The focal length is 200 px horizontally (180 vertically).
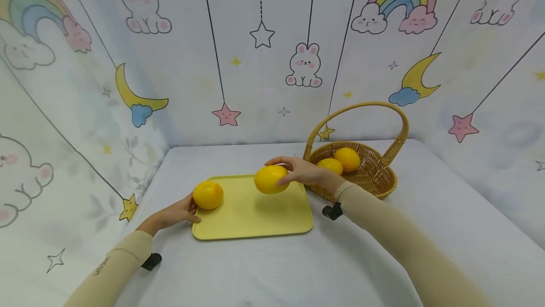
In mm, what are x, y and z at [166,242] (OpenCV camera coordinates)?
(-249, 235, 478)

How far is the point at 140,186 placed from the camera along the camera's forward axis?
1.974 ft

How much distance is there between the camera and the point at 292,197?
22.65 inches

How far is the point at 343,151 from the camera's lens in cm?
64.4

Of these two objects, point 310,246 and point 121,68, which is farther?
point 121,68

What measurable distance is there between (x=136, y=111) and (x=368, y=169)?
2.508 ft

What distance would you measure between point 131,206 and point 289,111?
588mm

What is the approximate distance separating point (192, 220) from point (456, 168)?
2.815ft

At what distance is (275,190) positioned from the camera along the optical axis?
46.0 centimetres

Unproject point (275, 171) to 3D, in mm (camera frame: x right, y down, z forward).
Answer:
(11, 49, 477)

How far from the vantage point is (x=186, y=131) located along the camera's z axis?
0.742 m

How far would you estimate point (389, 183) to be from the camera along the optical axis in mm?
568

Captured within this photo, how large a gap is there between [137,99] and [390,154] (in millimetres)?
778

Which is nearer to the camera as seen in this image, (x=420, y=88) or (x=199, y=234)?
(x=199, y=234)

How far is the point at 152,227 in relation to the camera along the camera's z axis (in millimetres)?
419

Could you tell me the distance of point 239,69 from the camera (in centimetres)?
61.0

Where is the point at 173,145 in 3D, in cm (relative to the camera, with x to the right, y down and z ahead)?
(-37.1, -3.6, 76.6)

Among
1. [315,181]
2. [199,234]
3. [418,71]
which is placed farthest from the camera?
[418,71]

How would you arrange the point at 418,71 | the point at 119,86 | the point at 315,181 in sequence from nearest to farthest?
the point at 315,181 < the point at 119,86 < the point at 418,71

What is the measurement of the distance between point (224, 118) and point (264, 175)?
36.1cm

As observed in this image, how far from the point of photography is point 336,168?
23.59 inches

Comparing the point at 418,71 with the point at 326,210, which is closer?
the point at 326,210

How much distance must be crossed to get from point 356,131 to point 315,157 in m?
0.298
